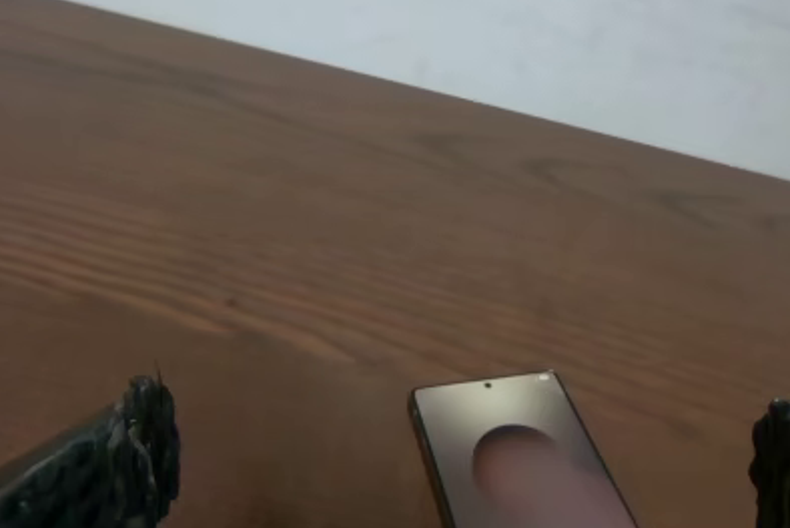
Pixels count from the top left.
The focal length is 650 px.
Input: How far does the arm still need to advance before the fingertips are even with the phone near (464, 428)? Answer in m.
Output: approximately 0.146 m
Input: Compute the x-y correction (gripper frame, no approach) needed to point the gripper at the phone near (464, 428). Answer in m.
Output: 0.006 m left and 0.143 m down
